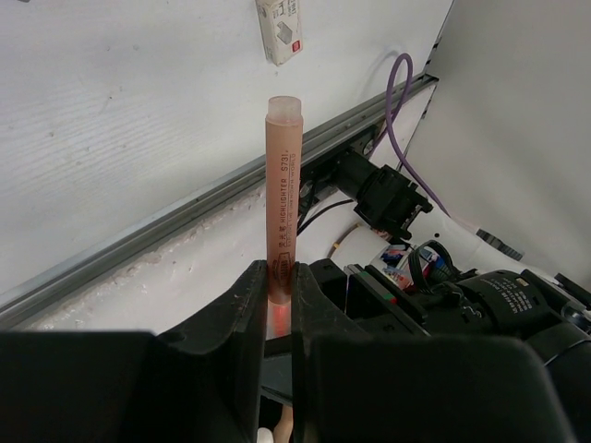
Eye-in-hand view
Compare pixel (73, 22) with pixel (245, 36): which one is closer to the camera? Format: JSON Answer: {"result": "pixel (73, 22)"}
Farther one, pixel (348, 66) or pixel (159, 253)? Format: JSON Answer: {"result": "pixel (348, 66)"}
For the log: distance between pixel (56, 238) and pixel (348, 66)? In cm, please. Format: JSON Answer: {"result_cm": 34.4}
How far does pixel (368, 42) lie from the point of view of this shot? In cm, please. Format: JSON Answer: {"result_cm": 41.8}
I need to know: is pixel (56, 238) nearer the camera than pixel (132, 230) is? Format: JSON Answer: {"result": true}
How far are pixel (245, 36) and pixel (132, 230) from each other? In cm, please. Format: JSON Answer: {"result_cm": 18.4}
